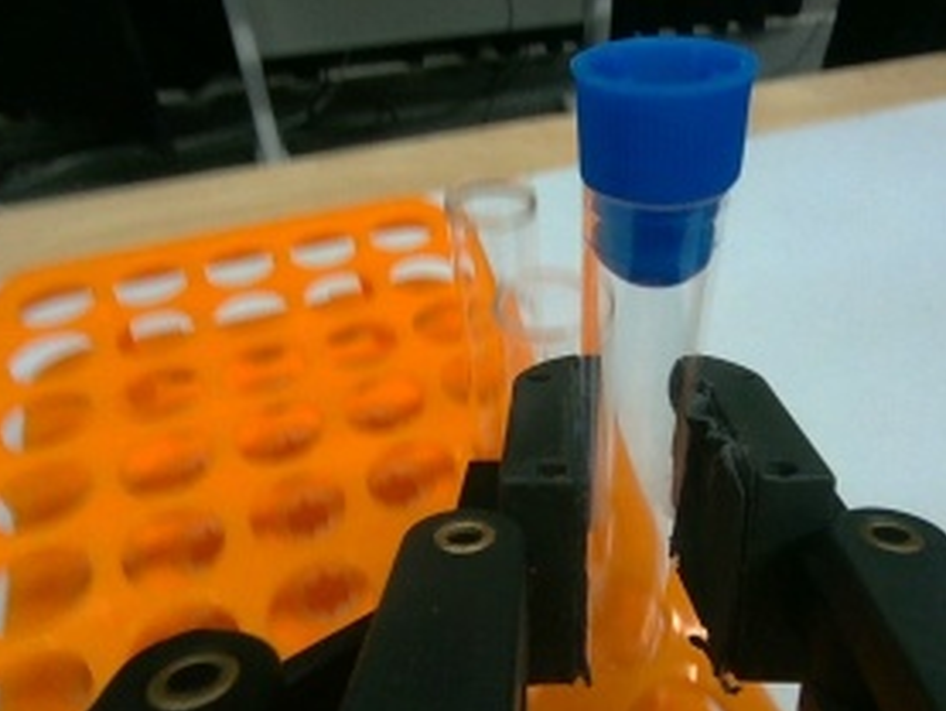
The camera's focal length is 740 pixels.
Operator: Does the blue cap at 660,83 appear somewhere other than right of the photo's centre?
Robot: no
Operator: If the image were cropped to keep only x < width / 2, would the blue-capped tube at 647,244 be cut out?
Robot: yes
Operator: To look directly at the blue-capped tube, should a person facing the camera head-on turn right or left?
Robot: left
